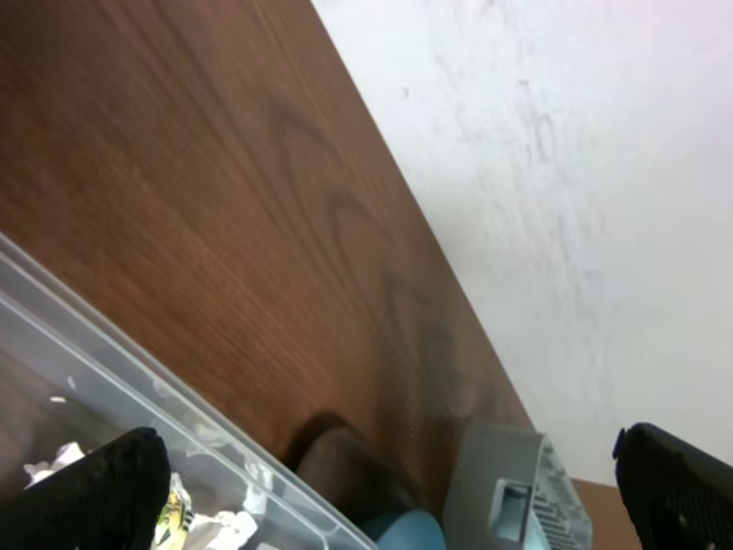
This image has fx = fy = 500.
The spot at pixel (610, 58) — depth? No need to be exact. 0.34 m.
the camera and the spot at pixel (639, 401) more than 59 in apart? No.
